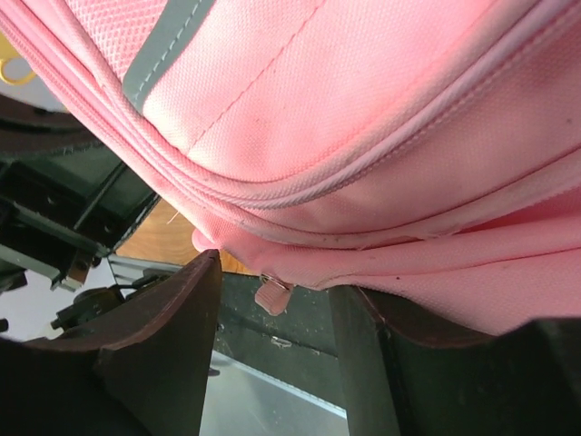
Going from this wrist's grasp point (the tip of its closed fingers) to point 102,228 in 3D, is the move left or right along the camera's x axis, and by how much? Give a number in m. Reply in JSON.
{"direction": "left", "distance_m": 0.086}

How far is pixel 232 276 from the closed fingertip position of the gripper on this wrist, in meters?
0.279

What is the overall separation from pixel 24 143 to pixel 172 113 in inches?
3.80

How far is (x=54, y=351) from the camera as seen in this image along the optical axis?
0.042 metres

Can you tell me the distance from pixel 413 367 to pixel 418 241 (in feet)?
0.163

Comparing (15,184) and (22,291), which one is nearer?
(15,184)

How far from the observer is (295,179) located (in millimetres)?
106

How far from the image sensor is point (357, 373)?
107 millimetres

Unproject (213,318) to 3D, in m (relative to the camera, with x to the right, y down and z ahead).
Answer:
(-0.027, 0.035, 0.134)

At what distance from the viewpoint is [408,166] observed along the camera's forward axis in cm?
9.7

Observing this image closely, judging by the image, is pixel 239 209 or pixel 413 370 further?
pixel 239 209

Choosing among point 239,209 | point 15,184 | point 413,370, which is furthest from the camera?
point 15,184

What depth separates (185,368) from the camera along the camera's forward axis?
9.6 centimetres

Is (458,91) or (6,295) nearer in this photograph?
(458,91)

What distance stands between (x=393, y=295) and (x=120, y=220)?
15.3 cm

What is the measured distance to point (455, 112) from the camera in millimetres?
85

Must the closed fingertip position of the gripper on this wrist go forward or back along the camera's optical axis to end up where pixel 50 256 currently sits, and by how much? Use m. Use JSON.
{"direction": "forward", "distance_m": 0.039}

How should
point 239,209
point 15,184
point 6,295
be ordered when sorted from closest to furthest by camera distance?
1. point 239,209
2. point 15,184
3. point 6,295

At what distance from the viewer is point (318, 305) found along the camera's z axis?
0.328m

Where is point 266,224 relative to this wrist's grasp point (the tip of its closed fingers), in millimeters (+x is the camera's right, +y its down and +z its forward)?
(3, -15, -25)

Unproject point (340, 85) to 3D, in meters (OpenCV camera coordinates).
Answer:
(0.012, -0.031, 0.092)

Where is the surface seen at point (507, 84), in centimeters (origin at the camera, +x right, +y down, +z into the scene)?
(4.5, -2.8, 8.2)

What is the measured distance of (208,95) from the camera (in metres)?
0.110

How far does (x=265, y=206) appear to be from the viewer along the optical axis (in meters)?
0.114

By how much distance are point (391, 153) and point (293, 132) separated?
1.03 inches

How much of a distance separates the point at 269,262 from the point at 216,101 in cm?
5.7

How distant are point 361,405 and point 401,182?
0.059 metres
